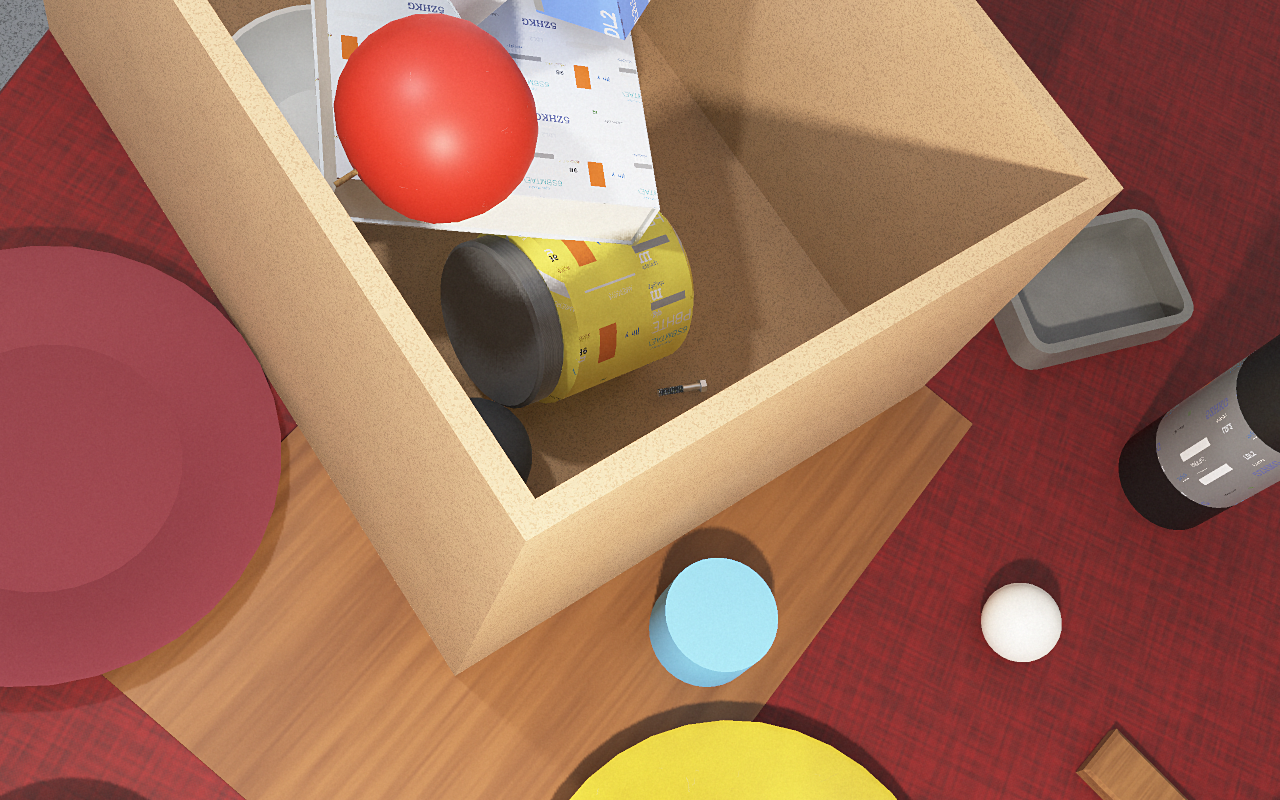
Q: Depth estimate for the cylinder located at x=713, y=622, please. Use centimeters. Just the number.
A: 73.3
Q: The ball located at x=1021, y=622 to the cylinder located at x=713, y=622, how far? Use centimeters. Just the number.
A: 15.8
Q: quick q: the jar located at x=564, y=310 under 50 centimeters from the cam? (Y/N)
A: N.
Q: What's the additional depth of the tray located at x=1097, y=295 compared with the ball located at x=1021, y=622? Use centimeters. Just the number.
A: 12.6
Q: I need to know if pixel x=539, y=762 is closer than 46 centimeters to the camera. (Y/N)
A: N.
